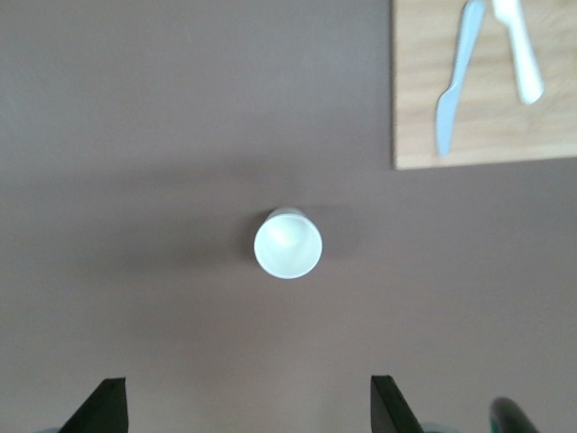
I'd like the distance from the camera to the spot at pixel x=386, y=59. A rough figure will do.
0.50 metres
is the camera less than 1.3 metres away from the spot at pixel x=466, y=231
yes
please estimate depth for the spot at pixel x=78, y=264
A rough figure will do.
0.55 metres
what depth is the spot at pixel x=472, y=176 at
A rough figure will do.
0.54 metres
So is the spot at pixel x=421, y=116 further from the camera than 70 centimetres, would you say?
no
